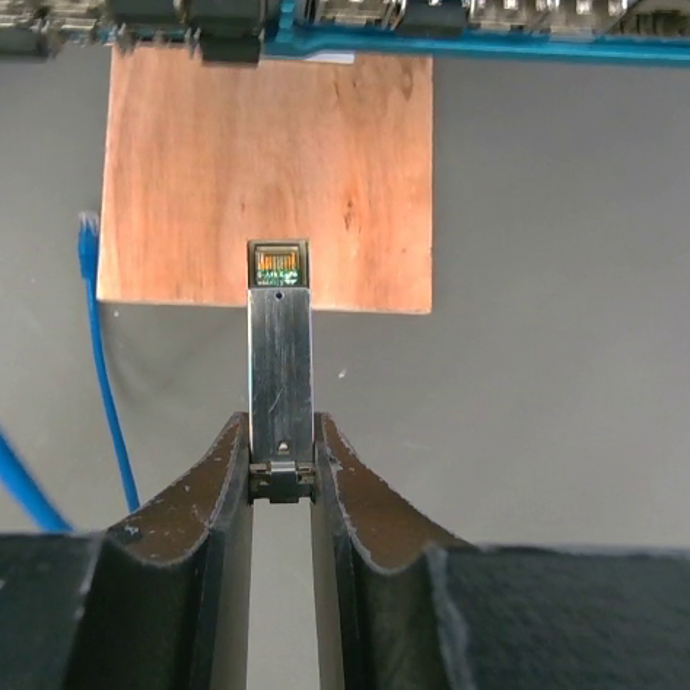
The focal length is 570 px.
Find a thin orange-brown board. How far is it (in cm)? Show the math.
Location: (315, 150)
Edges: (105, 173), (430, 186)
Size in pixels = √((430 - 105)² + (186 - 173)²) = 325 px
Actual size ≈ 22.0 cm
Distance from the camera = focal length × actual size / size in pixels = 570 × 22.0 / 325 = 38.6 cm
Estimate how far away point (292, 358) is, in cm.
12.0
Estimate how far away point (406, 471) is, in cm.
39.1
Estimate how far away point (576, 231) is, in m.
0.417
